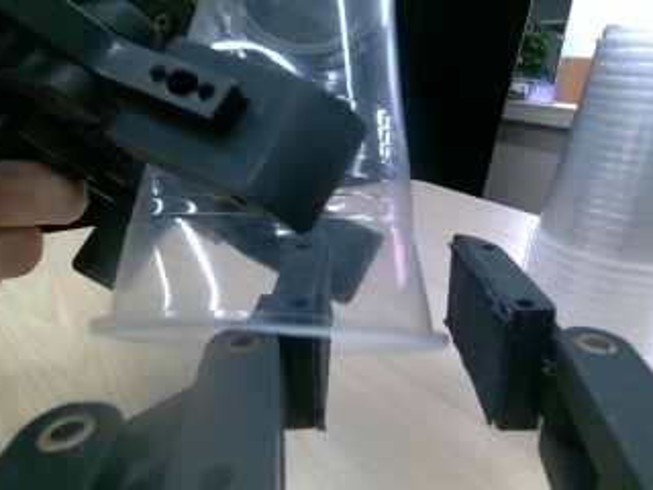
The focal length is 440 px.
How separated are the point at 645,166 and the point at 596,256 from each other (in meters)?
0.041

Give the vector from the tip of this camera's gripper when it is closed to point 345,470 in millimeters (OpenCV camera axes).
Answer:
(-7, 88, 76)

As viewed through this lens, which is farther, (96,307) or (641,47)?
(96,307)

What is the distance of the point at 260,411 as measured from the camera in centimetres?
6.5

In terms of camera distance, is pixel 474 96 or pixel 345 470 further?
pixel 474 96

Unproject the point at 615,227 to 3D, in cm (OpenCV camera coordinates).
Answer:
(12.2, -0.7, 17.9)

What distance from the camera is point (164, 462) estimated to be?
65mm

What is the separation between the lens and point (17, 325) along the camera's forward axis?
280 mm

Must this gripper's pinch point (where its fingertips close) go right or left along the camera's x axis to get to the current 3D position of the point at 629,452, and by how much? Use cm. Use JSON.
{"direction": "right", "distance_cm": 2.5}

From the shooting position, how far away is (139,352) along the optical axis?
0.260 metres

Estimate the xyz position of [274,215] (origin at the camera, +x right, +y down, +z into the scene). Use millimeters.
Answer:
(-6, -4, 57)

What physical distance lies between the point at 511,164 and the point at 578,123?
1786 millimetres

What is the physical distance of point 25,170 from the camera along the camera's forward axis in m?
0.101

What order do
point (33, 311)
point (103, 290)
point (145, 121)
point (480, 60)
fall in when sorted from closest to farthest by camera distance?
1. point (145, 121)
2. point (33, 311)
3. point (103, 290)
4. point (480, 60)

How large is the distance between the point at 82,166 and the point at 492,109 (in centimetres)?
157.3

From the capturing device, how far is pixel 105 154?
4.75 inches

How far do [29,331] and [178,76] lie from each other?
0.275 metres

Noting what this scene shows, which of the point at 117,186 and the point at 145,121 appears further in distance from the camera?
the point at 117,186

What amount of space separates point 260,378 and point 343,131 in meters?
0.041

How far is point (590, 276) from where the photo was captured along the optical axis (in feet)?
0.612

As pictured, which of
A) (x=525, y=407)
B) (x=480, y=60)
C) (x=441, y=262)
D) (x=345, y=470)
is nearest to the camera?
(x=525, y=407)

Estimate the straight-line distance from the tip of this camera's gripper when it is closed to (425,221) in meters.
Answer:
0.408

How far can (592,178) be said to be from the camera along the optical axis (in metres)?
0.183

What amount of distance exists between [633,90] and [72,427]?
0.677 feet

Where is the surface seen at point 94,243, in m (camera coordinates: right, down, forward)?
(-0.075, 0.000, 0.148)

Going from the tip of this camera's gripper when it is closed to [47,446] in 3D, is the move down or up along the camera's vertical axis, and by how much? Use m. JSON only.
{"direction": "down", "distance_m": 0.020}

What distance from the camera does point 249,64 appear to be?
2.45 inches
